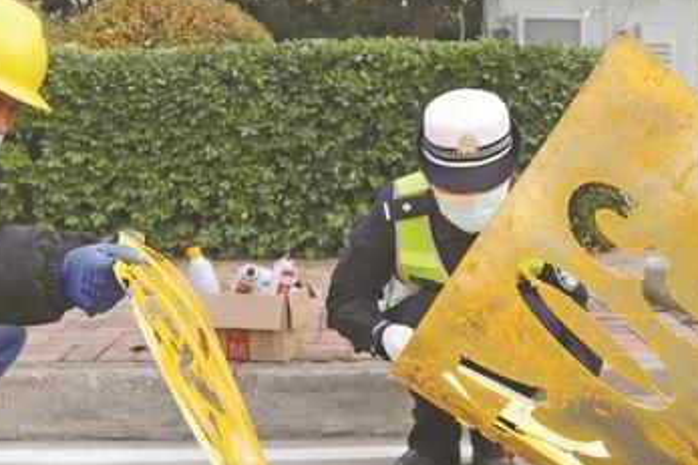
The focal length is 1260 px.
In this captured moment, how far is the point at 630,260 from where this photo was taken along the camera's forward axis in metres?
7.25

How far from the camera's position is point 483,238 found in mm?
2084

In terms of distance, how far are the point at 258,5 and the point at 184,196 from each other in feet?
35.8

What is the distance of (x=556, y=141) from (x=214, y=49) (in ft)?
18.6

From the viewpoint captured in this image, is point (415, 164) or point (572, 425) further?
point (415, 164)

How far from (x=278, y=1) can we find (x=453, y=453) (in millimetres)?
14672

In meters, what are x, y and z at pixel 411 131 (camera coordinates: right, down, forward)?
(0.37, -0.58, 7.35)

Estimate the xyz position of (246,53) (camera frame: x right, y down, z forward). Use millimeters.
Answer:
(-572, -1024, 7442)

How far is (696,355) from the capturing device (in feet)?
6.99

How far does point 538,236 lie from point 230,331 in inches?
107

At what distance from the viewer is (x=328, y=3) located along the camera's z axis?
708 inches

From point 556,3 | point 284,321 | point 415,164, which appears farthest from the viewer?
point 556,3

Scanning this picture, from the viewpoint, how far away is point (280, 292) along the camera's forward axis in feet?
15.0

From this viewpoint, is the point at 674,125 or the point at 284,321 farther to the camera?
the point at 284,321

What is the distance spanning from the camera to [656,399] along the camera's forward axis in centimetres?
225

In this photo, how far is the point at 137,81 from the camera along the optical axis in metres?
7.52

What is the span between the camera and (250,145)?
7419 millimetres

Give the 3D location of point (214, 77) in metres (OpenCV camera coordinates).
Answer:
(-0.75, -0.88, 7.43)

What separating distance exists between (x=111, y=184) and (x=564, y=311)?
5642mm

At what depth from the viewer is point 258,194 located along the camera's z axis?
746 cm

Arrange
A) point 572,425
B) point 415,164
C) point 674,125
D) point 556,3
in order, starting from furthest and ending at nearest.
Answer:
1. point 556,3
2. point 415,164
3. point 572,425
4. point 674,125

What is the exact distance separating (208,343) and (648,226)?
1100 mm

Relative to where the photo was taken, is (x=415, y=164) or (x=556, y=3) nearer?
(x=415, y=164)
